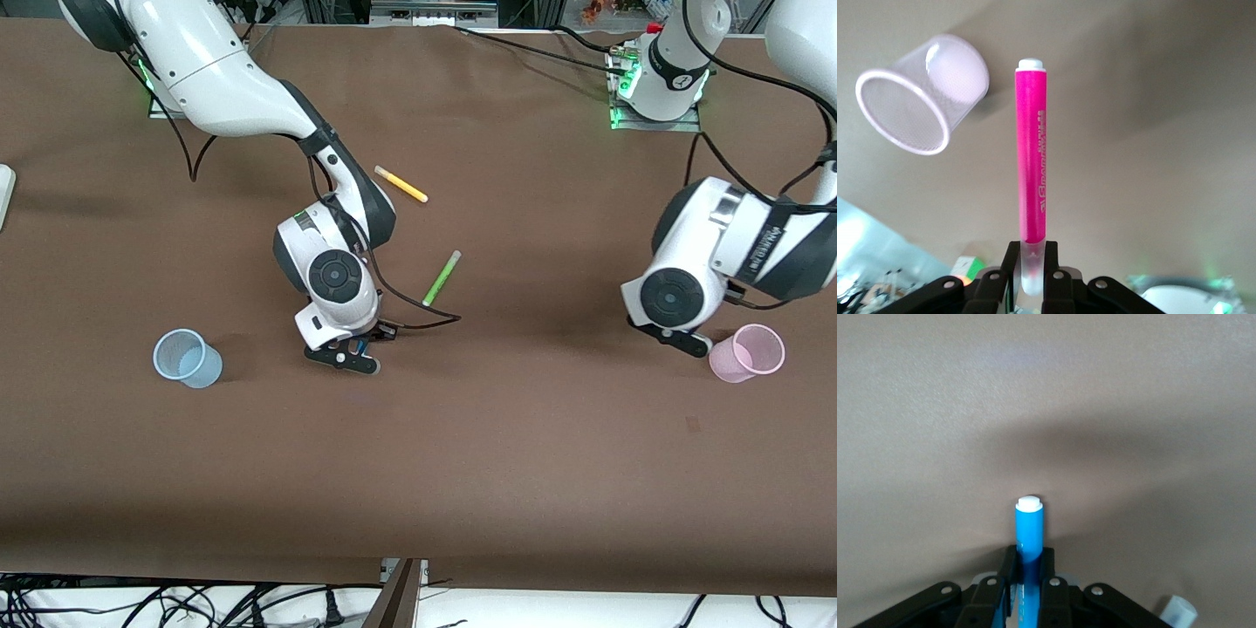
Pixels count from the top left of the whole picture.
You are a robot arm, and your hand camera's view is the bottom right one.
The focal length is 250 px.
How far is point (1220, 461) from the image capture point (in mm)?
150

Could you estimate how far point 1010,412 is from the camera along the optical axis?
142 millimetres

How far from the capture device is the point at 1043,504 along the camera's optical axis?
15.4cm

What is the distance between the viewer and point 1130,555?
0.528 ft

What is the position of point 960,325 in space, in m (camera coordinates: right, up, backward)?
(-0.046, 0.078, -0.133)

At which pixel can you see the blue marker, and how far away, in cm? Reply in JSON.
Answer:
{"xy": [1029, 526], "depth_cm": 14.3}

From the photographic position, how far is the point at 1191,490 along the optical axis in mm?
153

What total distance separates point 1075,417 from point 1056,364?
30 mm

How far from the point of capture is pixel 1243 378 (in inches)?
5.53

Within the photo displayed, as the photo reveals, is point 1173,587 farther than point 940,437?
Yes

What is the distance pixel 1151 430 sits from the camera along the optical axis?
5.73 inches

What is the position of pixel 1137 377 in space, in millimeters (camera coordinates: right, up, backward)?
(49, 52, -140)

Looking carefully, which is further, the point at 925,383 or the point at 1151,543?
the point at 1151,543

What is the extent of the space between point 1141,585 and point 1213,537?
55 millimetres

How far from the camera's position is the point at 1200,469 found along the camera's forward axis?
15.0cm

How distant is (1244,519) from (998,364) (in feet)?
0.576

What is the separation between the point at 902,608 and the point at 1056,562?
8.8 cm
